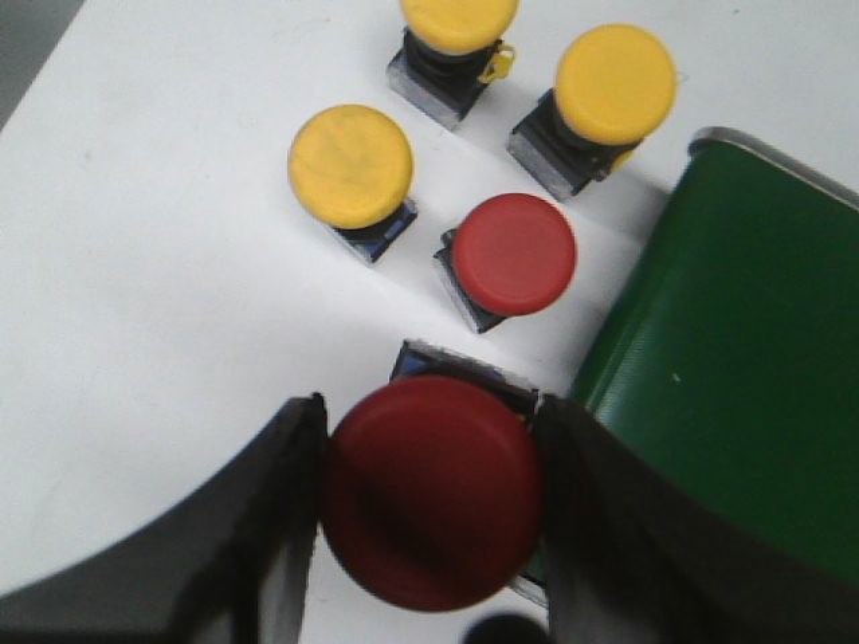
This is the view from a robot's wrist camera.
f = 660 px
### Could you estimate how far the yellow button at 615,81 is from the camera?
8.1 in

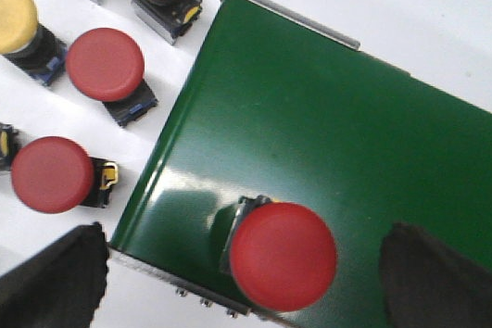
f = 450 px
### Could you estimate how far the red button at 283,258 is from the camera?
5.8 in

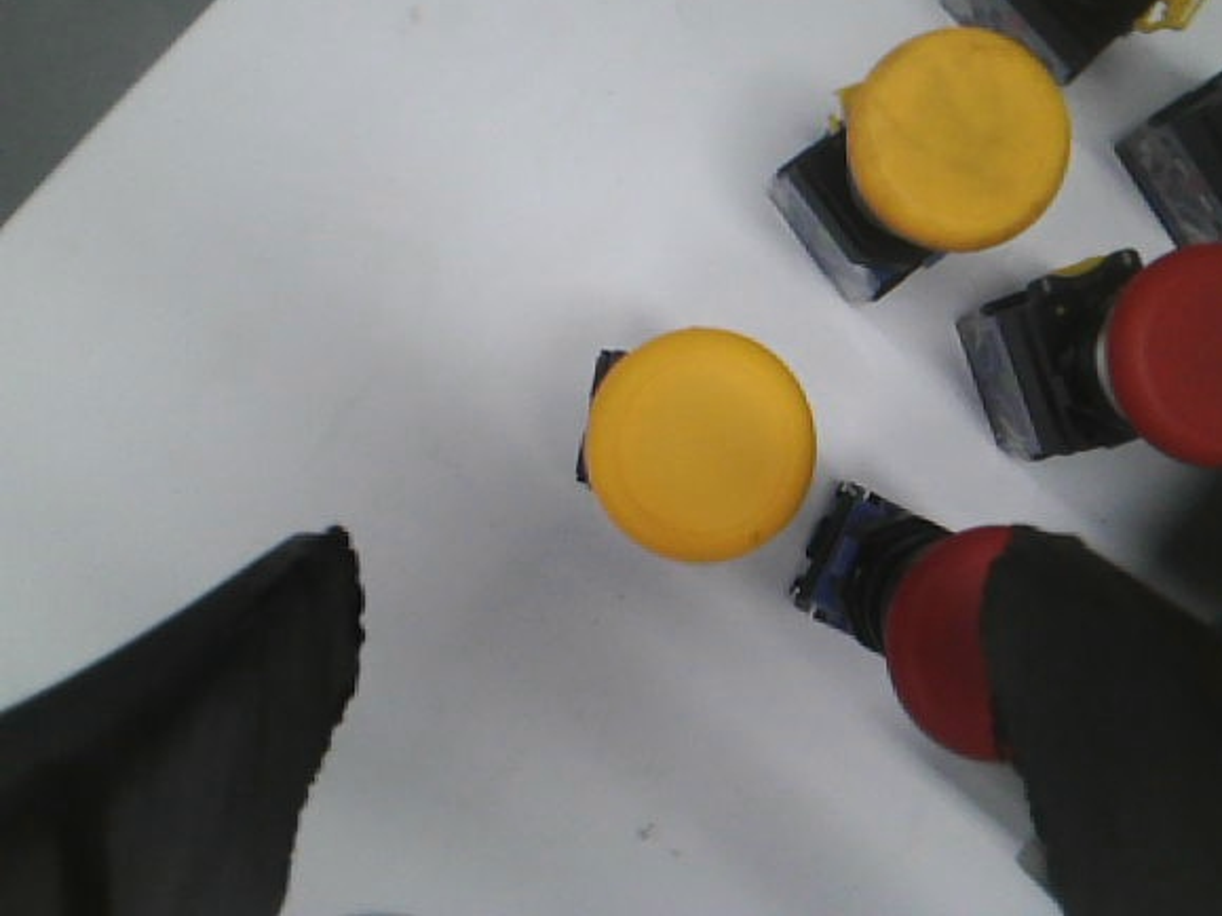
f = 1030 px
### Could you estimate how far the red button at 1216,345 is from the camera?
6.9 in

